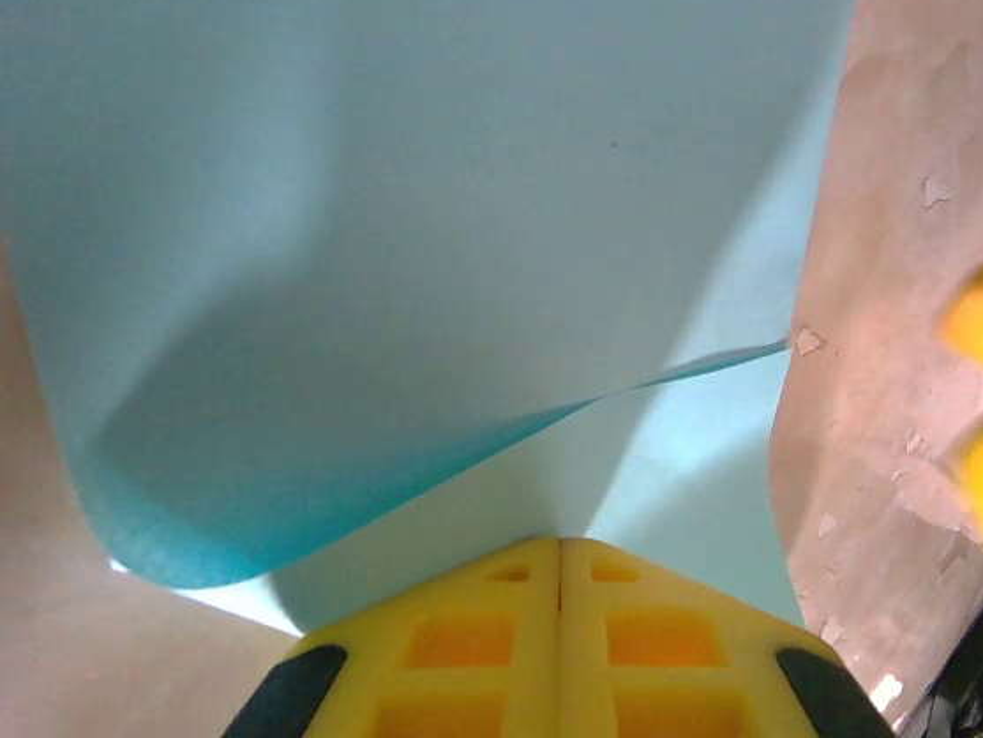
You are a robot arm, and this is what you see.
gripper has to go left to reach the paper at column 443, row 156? yep
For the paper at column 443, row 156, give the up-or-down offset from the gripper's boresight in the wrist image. 5.7 centimetres up
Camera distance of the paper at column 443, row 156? 6.8 centimetres
